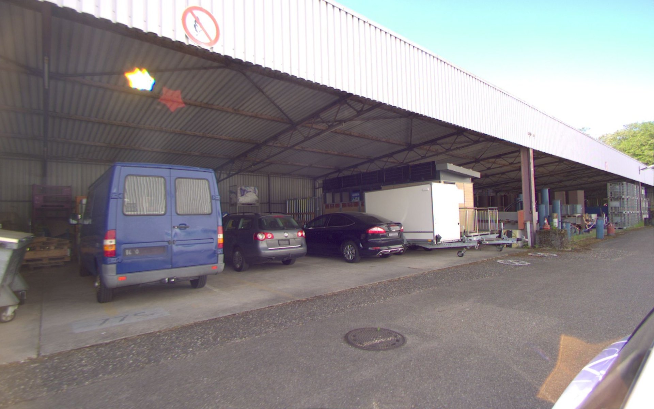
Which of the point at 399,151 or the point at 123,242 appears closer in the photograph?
the point at 123,242

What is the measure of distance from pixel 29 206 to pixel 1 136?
3802 millimetres

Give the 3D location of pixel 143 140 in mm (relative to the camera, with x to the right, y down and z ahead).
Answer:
(-7474, -2405, 14122)

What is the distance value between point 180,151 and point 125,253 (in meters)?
11.6

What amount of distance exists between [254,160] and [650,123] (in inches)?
2717

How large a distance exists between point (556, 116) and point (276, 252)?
579 inches

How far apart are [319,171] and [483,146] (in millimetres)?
10390

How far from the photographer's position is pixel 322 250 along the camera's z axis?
36.0 feet

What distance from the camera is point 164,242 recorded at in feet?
18.4

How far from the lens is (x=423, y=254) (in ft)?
37.2

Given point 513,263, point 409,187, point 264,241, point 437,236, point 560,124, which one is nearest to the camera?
point 264,241

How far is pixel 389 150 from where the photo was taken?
1923 cm

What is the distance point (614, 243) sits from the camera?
14088 mm

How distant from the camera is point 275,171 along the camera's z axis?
22128 millimetres

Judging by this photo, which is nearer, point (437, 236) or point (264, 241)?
point (264, 241)

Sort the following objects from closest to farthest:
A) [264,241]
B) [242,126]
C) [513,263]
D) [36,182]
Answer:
[264,241]
[513,263]
[242,126]
[36,182]

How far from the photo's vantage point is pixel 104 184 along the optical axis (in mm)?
7964

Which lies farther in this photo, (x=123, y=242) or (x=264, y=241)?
(x=264, y=241)

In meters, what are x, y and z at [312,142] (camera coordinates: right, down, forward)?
(-0.50, -2.73, 16.57)

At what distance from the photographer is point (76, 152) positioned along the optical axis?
14.9 metres

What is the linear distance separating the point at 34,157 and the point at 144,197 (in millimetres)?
11400

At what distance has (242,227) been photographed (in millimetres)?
9013

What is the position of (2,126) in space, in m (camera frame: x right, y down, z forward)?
(-10.98, -2.43, 11.60)
